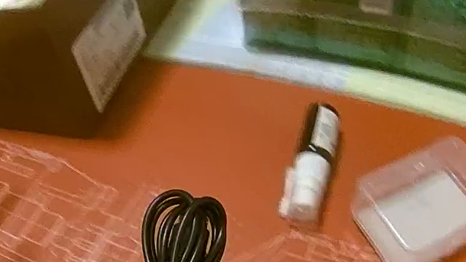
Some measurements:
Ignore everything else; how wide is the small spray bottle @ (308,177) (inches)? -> 0.9 in
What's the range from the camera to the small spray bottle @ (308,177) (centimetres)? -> 25.9 cm
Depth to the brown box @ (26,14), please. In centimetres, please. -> 25.4 cm
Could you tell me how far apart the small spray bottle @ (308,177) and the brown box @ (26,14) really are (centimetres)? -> 19.8 cm
